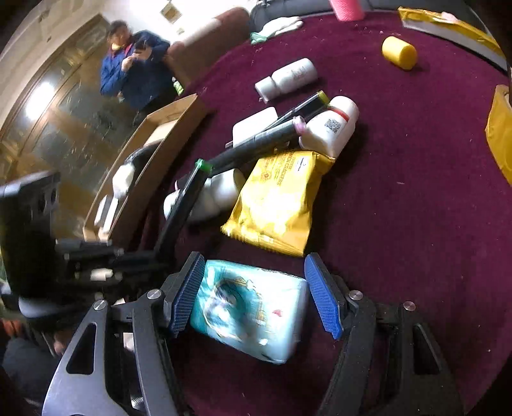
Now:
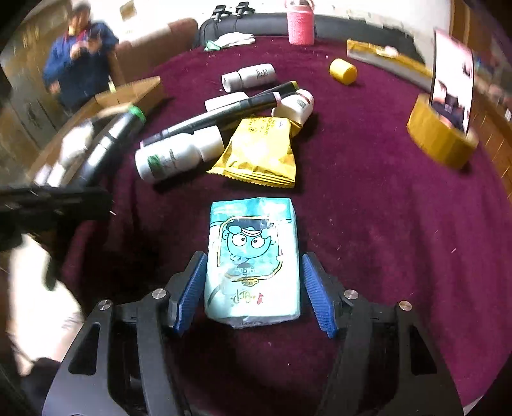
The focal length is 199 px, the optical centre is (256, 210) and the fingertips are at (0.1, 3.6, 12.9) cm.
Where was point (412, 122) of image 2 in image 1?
[490, 128]
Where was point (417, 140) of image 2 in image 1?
[497, 159]
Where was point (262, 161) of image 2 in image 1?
[268, 225]
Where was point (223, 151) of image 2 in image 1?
[234, 205]
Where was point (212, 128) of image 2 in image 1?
[228, 173]
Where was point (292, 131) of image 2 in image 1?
[320, 170]
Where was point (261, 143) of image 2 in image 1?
[271, 198]
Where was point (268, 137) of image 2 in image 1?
[281, 187]
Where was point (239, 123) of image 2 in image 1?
[255, 165]
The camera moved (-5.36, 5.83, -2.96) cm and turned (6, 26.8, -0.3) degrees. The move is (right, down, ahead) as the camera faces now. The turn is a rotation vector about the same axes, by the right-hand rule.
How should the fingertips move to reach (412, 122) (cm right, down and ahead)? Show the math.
Match in image 1: (490, 128)
Lens distortion: too large to triangulate
Depth by eye ≈ 18.4 cm
Right of the camera ≈ 21.0 cm
Down from the camera ≈ -11.9 cm
From the fingertips = (right, down, depth) - fingertips = (21.0, -11.9, 18.4) - (0.1, 3.6, 12.9) = (20.9, -15.5, 5.5) cm
Would the fingertips close on that exact spot? no
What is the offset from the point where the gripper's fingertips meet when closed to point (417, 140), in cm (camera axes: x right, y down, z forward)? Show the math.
Match in image 1: (497, 159)
Lens distortion: too large to triangulate
Depth by eye ≈ 17.9 cm
Right of the camera ≈ 20.8 cm
Down from the camera ≈ -9.1 cm
From the fingertips = (right, down, depth) - fingertips = (20.8, -9.1, 17.9) - (0.1, 3.6, 12.9) = (20.7, -12.7, 5.0) cm
Would the fingertips close on that exact spot? no
